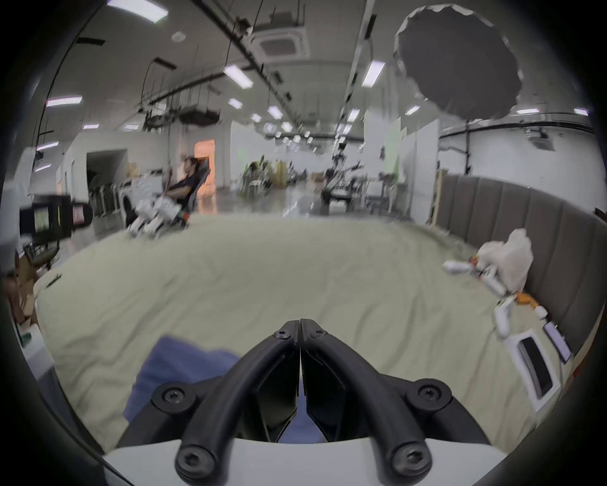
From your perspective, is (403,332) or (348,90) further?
(348,90)

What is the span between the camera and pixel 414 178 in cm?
275.0

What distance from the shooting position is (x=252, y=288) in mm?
374

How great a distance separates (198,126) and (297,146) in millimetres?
4198

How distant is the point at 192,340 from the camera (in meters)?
0.226

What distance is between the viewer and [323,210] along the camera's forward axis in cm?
353.5

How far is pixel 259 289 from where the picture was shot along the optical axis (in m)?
0.370

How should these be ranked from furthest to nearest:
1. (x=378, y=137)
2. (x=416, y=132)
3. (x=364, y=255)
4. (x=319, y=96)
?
(x=319, y=96), (x=378, y=137), (x=416, y=132), (x=364, y=255)

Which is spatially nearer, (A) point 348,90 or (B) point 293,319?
(B) point 293,319

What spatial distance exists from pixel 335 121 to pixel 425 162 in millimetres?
5391

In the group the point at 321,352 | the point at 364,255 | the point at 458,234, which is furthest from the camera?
the point at 458,234

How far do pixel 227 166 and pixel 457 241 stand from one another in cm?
717.5

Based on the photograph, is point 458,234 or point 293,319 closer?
point 293,319

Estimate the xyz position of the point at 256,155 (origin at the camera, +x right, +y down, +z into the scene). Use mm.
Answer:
(-1843, -3467, 6365)

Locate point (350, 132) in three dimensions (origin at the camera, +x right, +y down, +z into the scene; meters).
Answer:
(1.812, -4.319, 5.988)

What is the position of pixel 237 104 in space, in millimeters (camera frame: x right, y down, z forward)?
(-2612, -5517, 5415)

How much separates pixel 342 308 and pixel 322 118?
7872 millimetres

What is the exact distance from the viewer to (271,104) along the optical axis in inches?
221.08

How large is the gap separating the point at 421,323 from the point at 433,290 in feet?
0.449

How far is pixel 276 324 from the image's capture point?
0.930 ft

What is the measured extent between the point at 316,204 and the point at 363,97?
15.809 feet

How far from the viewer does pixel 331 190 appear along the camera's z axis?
12.846 feet

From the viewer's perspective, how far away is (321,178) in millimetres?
6614
